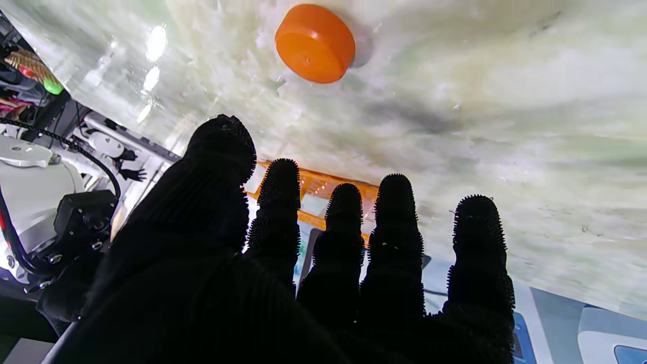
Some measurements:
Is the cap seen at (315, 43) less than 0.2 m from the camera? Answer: yes
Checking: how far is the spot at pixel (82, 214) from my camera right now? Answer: 0.241 m
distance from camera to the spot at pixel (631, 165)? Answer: 0.117 m
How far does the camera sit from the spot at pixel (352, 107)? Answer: 0.172 m
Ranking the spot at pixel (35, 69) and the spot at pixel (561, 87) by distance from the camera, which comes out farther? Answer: the spot at pixel (35, 69)
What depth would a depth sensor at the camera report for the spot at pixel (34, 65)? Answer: 1.043 m
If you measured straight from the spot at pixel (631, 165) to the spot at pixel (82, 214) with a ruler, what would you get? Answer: 0.368 m
